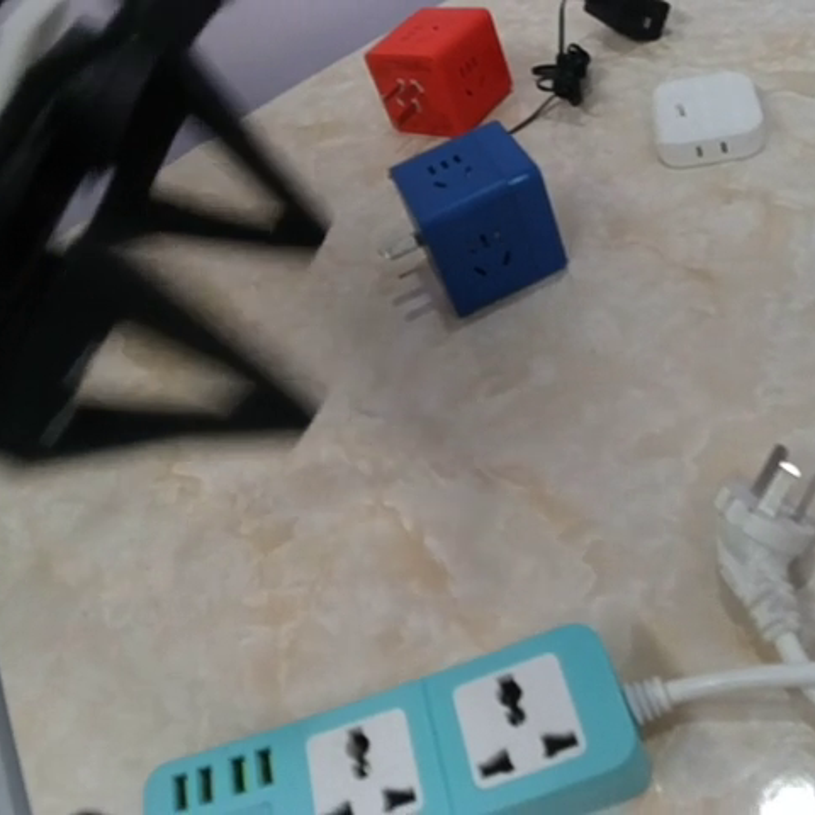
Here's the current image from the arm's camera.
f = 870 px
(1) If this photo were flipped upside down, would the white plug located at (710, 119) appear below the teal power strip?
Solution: yes
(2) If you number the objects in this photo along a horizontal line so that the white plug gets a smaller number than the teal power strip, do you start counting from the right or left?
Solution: right
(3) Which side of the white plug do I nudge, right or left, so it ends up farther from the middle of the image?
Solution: left
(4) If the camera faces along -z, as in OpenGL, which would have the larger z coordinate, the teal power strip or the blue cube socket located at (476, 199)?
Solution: the teal power strip
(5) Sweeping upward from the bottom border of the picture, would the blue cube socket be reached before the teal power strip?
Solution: no
